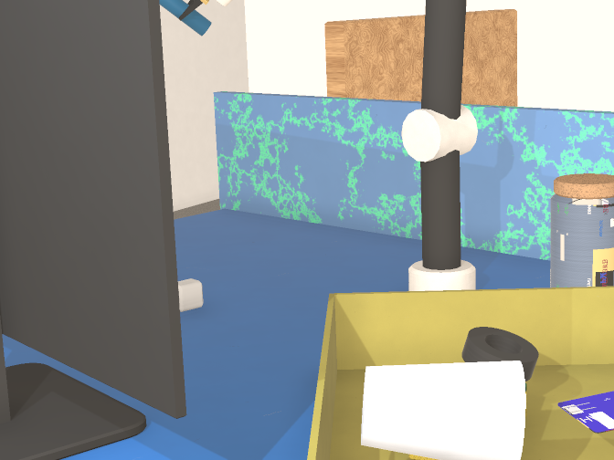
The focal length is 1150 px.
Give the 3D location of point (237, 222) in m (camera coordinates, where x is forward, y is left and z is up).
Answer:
(1.767, 0.108, 0.012)

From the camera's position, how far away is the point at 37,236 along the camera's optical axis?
85.0cm

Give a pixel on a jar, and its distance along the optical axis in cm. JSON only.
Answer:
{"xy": [587, 231], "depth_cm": 114.2}

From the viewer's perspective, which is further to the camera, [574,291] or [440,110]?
[440,110]

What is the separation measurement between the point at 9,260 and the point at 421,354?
0.382 metres

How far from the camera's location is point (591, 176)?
3.873ft

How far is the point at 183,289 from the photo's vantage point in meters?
1.275

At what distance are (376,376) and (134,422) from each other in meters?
0.250

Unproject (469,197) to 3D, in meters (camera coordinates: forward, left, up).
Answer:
(1.521, -0.215, 0.043)

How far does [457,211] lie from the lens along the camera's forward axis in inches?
50.16

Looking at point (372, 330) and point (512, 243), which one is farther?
point (512, 243)

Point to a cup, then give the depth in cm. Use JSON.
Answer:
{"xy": [446, 410], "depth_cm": 75.8}

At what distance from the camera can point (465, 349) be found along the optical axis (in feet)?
3.077

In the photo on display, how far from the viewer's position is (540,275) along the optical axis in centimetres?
137.8

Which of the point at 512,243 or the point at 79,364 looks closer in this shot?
the point at 79,364

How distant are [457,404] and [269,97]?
106.2 cm

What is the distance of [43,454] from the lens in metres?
0.877

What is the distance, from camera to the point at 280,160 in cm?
176.6

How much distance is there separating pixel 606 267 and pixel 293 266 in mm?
451
